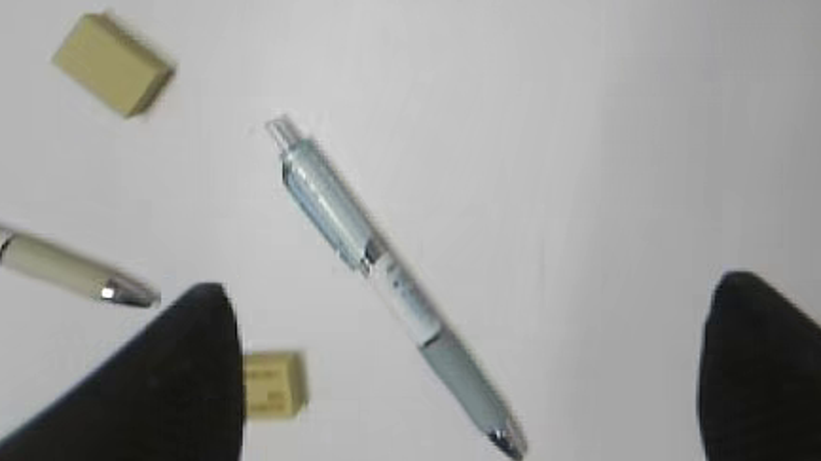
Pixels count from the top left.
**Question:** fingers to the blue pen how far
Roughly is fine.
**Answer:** ~0.20 m

